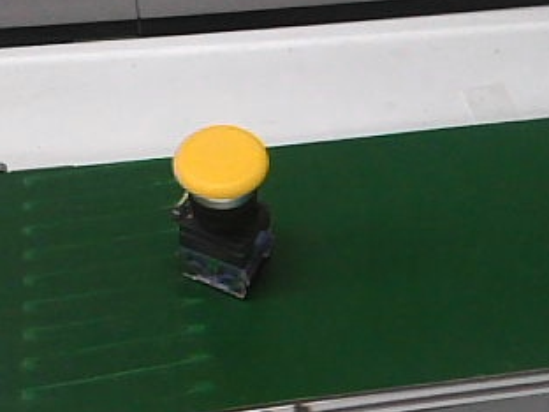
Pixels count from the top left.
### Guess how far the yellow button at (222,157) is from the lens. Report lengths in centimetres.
The depth is 34.0 centimetres.

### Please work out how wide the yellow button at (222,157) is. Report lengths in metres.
Close to 0.038 metres.

